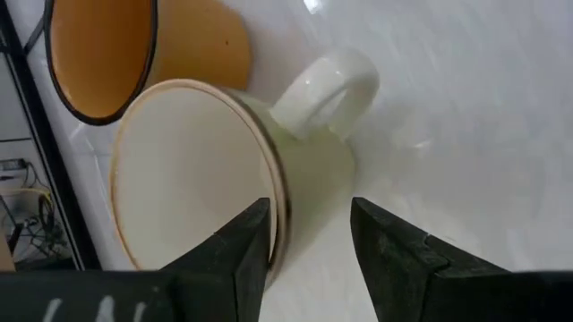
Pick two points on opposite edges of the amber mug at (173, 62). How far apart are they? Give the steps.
True size ≈ 13.6 cm
Edge pixels: (48, 62), (250, 62)
Size in pixels = 250 - 48 = 202 px
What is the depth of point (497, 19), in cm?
15.7
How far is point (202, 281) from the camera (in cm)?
4.1
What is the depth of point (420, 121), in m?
0.180
